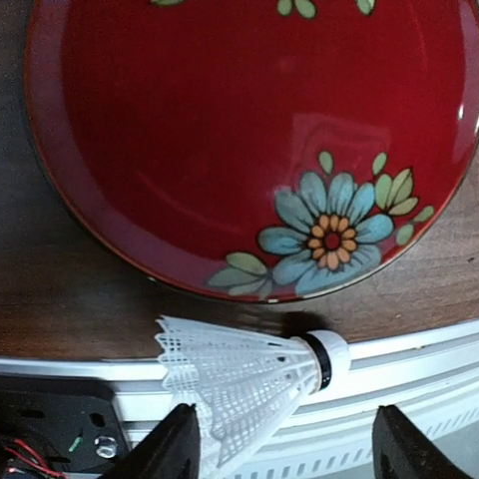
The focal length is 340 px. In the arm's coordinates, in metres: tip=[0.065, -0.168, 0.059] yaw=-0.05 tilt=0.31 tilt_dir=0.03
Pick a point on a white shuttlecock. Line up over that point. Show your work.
White shuttlecock: pixel (246, 379)
Where the gripper would land: (257, 349)
Offset right in the image ≈ -0.007 m
Offset up in the image ≈ -0.009 m
Image right, in the arm's axes = (cos(yaw), sin(yaw)) = (cos(-0.05), sin(-0.05)) = (0.999, -0.050)
Image up, in the arm's axes = (-sin(yaw), cos(yaw)) = (0.050, 0.999)
Move = offset right * image right + offset up * image up = -0.007 * (0.999, -0.050) + (-0.009) * (0.050, 0.999) = (-0.007, -0.009) m
Target = tip + move = (0.065, -0.168) + (-0.007, -0.009) = (0.058, -0.177) m
Distance to move = sqrt((-0.007)^2 + (-0.009)^2) = 0.011 m
Lined up already (within 0.02 m)? 0.011 < 0.02, so yes
